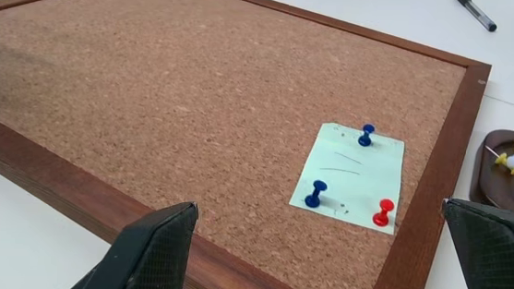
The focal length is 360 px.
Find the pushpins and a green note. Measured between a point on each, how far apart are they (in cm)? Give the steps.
Pushpins: at (367, 134), depth ≈ 20.3 cm
Green note: at (352, 173), depth ≈ 18.9 cm
Difference in the image plane ≈ 2.5 cm
Depth difference = 20.3 − 18.9 = 1.4 cm
Straight-line distance = √(difference in the image plane² + depth difference²) = √(2.5² + 1.4²) = 2.9 cm
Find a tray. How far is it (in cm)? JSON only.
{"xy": [496, 194], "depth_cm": 19.1}
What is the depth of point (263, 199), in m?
0.171
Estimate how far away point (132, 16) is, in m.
0.312
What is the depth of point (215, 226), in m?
0.158
